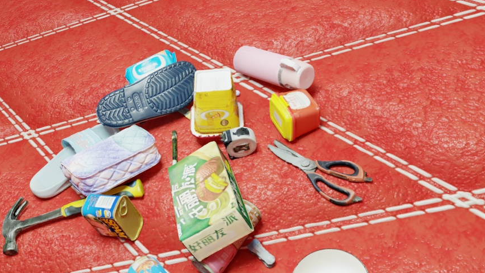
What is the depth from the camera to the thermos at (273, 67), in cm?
113.1
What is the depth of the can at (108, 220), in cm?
102.1
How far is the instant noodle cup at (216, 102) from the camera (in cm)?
109.2
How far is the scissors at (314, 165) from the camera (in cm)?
99.2
